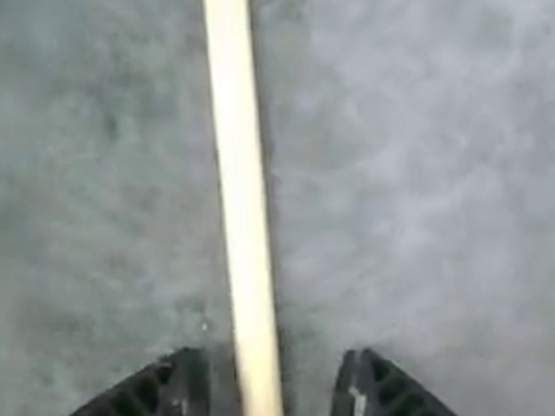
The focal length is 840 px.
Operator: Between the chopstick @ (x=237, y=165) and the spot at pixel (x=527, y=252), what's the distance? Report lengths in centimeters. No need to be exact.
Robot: approximately 5 cm
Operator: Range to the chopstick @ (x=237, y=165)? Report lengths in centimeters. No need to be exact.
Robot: approximately 12 cm
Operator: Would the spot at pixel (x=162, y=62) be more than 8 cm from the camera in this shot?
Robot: yes
